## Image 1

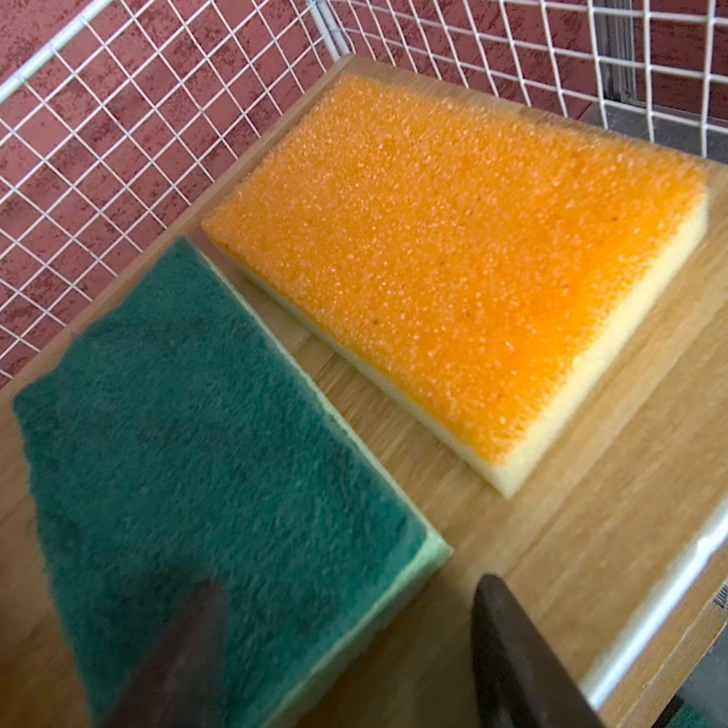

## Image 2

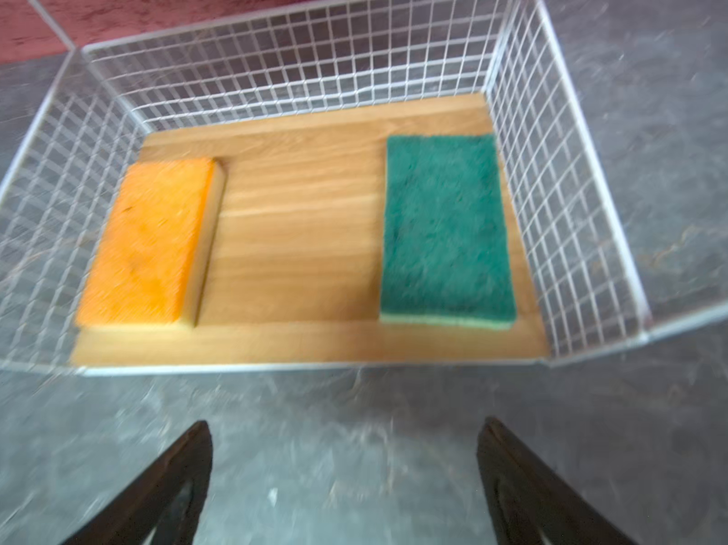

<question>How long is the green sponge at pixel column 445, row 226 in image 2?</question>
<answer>11.5 centimeters</answer>
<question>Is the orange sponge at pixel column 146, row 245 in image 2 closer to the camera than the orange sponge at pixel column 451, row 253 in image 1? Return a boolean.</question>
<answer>false</answer>
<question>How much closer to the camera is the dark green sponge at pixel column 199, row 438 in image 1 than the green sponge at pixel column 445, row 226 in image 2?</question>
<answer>5.6 centimeters</answer>
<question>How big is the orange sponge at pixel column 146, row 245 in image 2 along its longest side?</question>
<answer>11.6 centimeters</answer>
